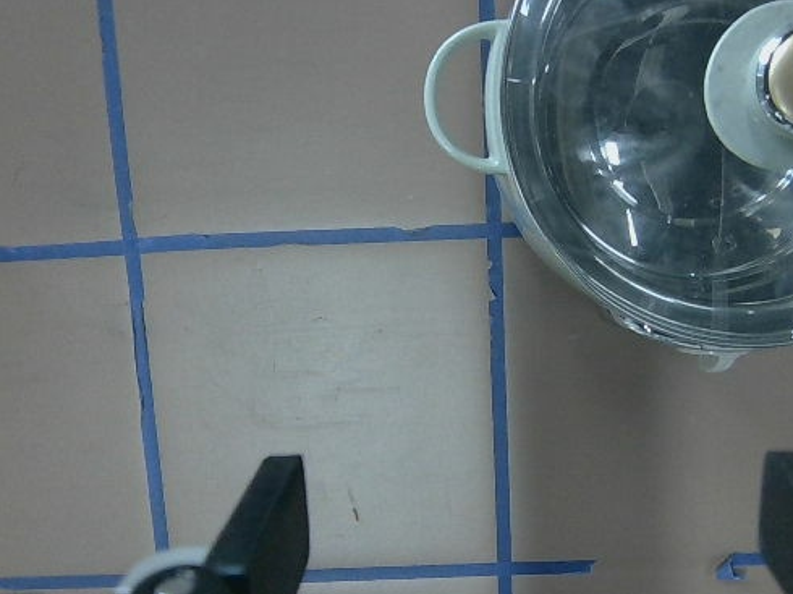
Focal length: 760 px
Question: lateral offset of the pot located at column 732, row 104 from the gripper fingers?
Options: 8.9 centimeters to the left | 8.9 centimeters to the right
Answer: 8.9 centimeters to the right

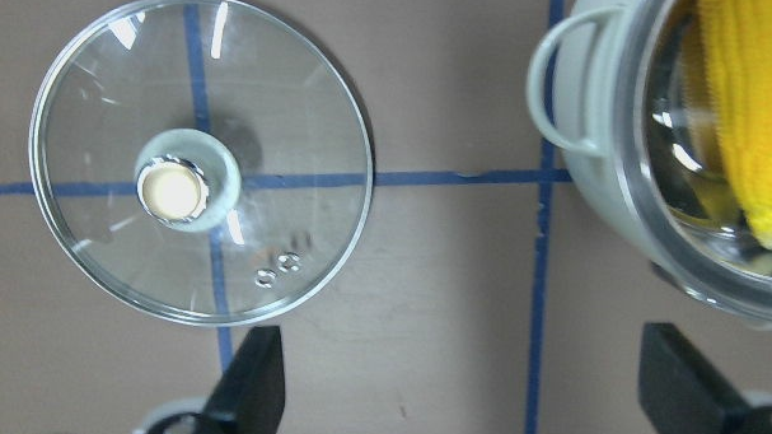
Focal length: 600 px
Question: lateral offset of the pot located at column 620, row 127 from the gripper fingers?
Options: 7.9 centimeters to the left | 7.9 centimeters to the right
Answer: 7.9 centimeters to the right

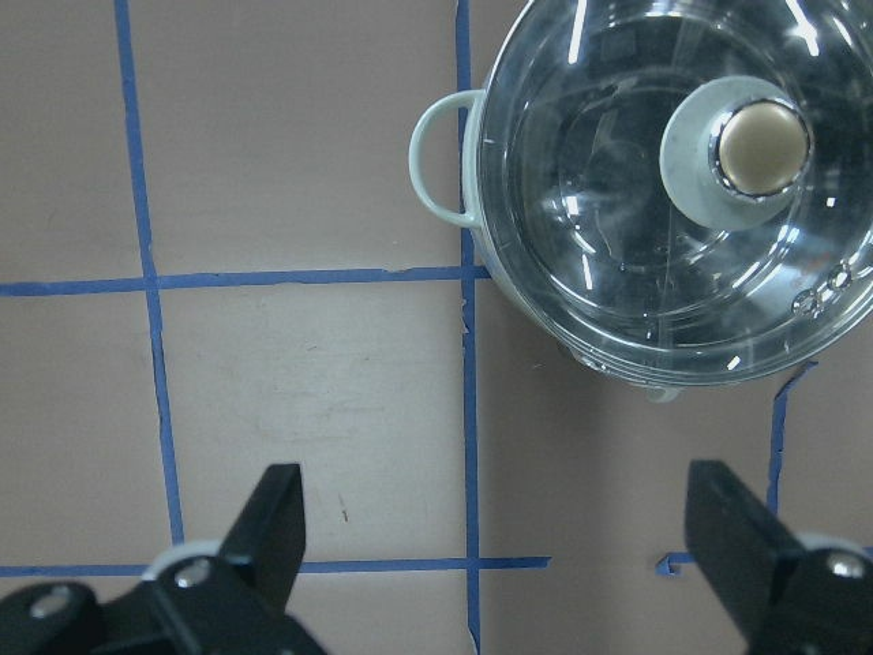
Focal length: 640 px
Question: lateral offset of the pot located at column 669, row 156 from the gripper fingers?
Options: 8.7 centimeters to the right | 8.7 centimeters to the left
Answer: 8.7 centimeters to the right

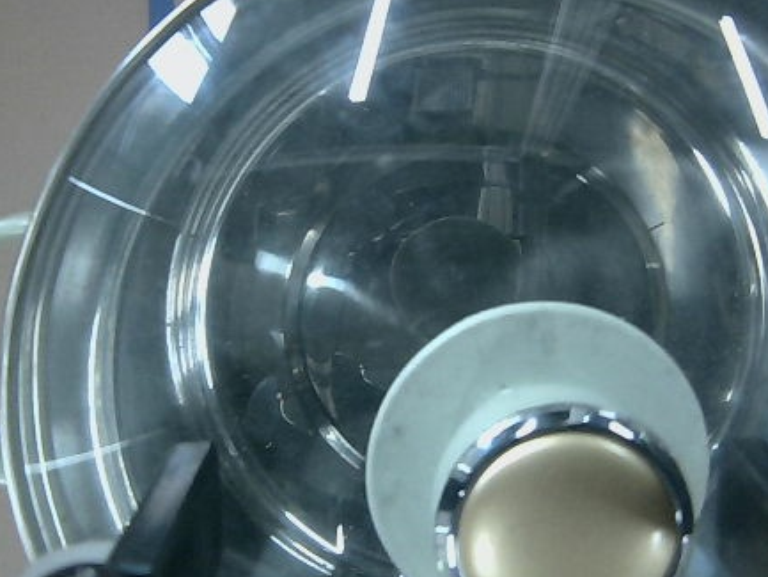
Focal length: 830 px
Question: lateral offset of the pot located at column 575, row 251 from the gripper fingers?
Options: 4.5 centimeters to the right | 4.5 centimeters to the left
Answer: 4.5 centimeters to the right

